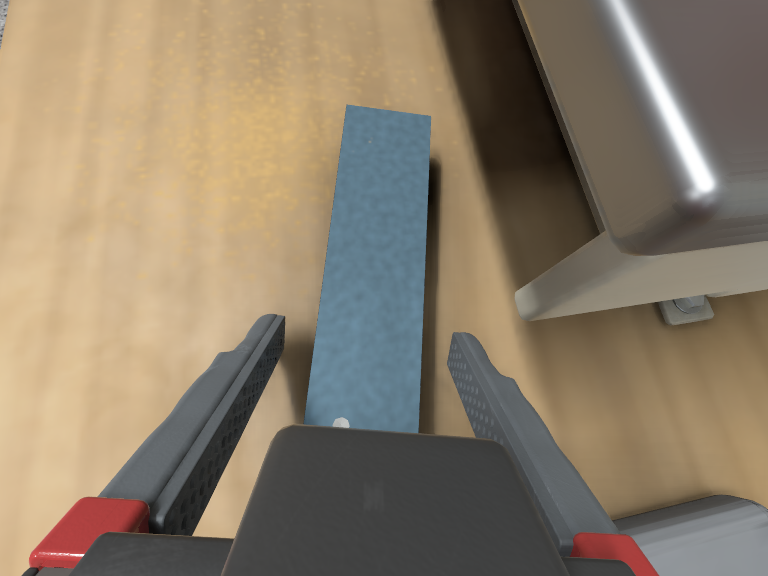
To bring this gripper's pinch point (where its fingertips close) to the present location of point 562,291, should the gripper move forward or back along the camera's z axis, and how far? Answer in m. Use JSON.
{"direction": "back", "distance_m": 0.063}

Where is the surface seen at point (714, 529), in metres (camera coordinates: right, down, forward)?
(0.135, 0.098, 0.149)

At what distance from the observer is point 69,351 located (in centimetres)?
16.9

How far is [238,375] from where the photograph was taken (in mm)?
113

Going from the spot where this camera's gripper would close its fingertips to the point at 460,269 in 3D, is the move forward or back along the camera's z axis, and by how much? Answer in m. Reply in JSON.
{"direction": "forward", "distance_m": 0.035}

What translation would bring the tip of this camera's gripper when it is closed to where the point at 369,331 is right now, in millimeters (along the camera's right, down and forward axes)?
(1, -5, -12)

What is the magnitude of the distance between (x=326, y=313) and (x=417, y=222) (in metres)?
0.061

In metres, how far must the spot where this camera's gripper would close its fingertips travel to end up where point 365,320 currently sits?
0.014

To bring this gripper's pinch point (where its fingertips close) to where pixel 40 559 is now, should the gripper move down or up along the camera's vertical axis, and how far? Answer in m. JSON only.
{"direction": "down", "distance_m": 0.018}

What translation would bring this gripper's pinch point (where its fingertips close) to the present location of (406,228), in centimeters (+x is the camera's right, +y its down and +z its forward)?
(1.8, -5.2, 0.5)

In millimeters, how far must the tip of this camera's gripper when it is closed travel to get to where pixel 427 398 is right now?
43

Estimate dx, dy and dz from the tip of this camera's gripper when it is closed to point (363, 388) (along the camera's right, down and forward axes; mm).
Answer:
(-1, 17, -19)

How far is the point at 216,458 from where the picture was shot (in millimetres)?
91

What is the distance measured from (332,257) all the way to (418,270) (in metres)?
0.039

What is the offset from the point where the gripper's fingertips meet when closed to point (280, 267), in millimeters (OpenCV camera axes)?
(-47, -35, 25)

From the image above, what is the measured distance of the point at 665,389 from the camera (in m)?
0.192

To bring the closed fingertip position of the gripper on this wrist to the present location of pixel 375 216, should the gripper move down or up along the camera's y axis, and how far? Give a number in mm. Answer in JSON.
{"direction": "up", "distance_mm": 58}

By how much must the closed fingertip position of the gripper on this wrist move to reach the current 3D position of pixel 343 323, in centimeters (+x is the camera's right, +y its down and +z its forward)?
(-1.0, -0.9, -1.2)

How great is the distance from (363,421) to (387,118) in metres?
0.149

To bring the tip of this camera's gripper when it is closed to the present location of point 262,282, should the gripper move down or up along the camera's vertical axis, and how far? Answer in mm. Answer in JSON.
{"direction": "up", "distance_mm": 27}
